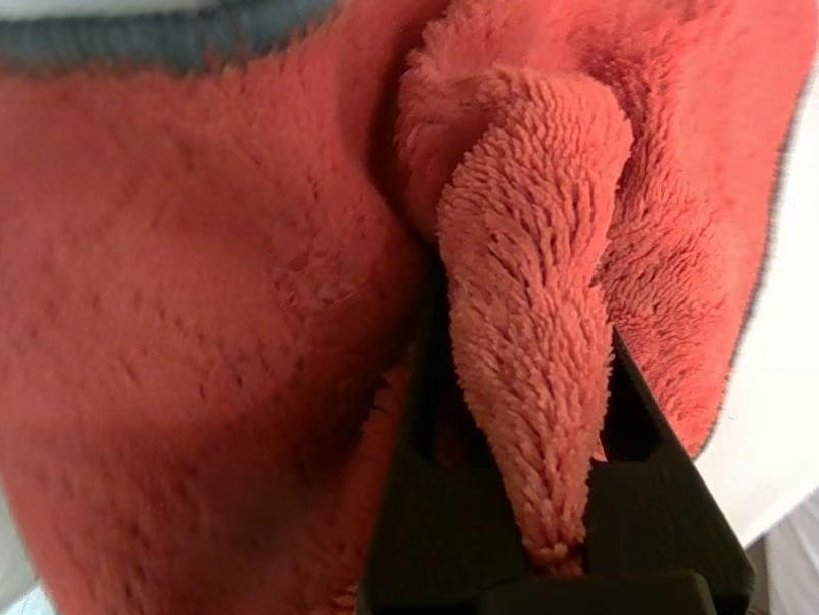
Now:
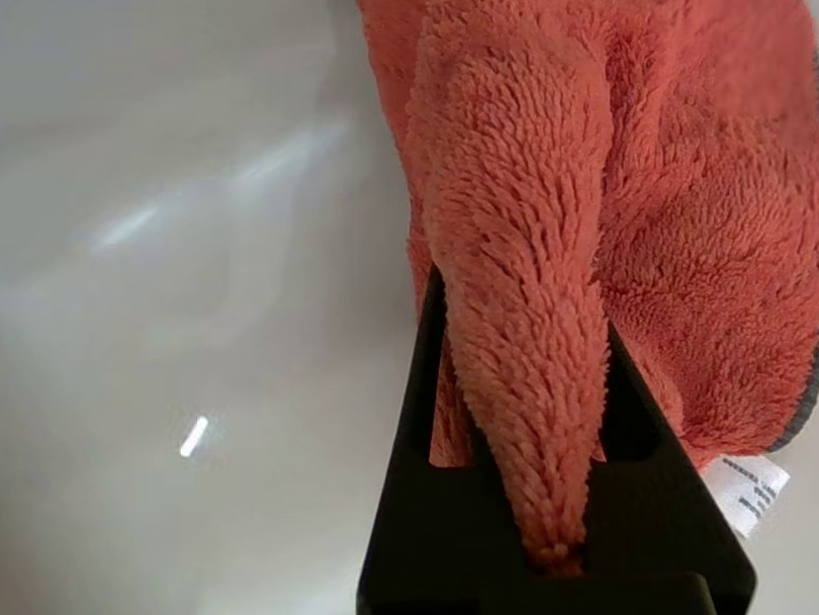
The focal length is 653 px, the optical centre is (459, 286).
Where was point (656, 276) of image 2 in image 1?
moved
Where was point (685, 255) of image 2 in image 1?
moved
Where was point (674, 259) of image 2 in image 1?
moved
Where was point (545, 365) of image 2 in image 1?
moved
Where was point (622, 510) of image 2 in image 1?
on the gripper
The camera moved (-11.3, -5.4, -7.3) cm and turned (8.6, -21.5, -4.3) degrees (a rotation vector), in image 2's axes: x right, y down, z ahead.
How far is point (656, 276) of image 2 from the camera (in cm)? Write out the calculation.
Same point in image 1: it moved, so can't triangulate
Estimated depth ≈ 15.1 cm
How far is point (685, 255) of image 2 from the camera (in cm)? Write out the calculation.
Same point in image 1: it moved, so can't triangulate
Estimated depth ≈ 15.1 cm
